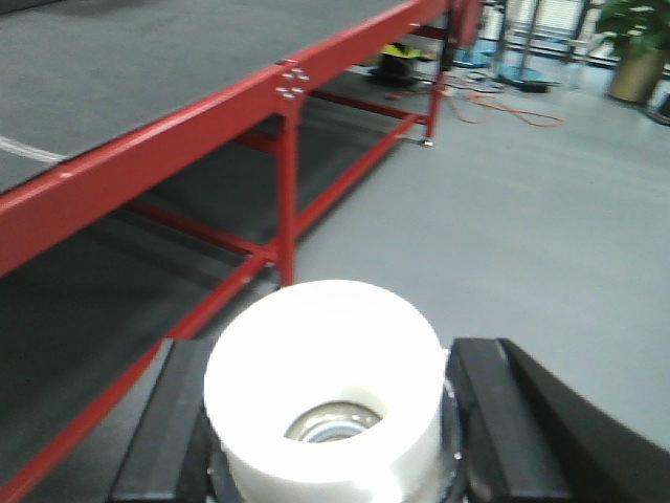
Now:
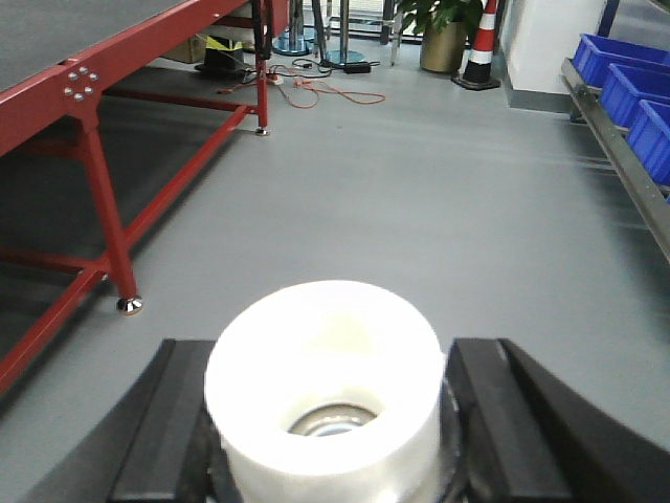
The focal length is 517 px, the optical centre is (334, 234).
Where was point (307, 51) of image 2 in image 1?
[482, 65]
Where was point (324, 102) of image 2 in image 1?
[493, 119]
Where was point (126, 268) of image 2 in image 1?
[290, 258]
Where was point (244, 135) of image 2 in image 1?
[407, 144]
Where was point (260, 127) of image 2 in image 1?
[425, 137]
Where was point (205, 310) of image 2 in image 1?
hidden
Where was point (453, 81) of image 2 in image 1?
[642, 112]
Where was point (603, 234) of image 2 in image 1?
out of view
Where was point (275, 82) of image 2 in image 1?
[445, 93]
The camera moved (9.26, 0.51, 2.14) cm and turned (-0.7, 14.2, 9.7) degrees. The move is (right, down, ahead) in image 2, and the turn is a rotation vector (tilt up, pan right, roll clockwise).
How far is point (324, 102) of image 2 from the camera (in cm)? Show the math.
Match in image 1: (493, 119)
Lens distortion: small
Corrected for the turn = (493, 119) rotated by (0.7, -14.2, -9.7) degrees = (340, 103)
Disparity in x = 340 - 324 = 16 px
Pixels from centre = 340 - 334 = 6 px
Depth = (focal length * move right - pixels from centre * move ahead) / disparity = (517 * 9.26 - 6 * 2.14) / 16 = (4787.42 - 12.84) / 16 = 4774.58 / 16 = 298.4 cm
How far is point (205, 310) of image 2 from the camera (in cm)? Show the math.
Match in image 1: hidden, so can't triangulate
Estimated depth ≈ 164.8 cm
